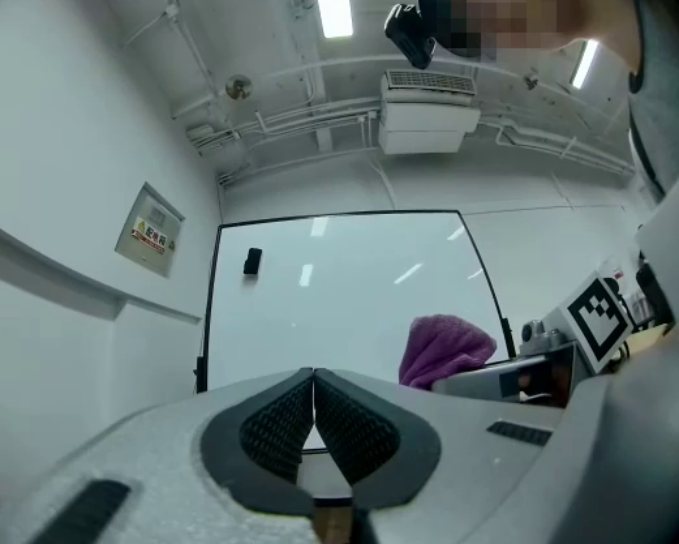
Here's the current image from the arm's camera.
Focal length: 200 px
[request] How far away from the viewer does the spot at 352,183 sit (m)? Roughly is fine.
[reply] Approx. 1.89 m
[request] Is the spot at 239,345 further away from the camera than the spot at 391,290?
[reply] No
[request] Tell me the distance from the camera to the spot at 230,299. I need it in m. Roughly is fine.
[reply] Approx. 0.67 m
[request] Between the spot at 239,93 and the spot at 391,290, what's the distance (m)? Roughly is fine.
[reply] Approx. 1.66 m
